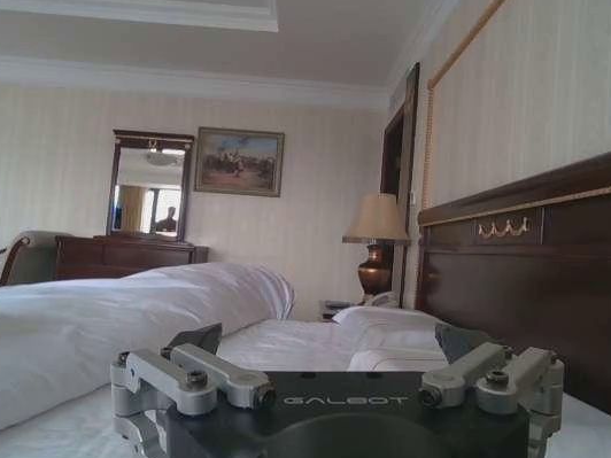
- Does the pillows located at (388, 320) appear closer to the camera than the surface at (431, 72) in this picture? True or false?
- True
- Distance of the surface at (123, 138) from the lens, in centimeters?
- 414.1 centimeters
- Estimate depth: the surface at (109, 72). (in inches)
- 166.7 inches
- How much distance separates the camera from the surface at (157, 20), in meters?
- 3.257 meters
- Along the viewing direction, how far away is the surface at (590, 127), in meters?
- 1.110 meters
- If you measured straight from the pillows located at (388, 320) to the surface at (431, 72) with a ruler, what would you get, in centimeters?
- 168.4 centimeters
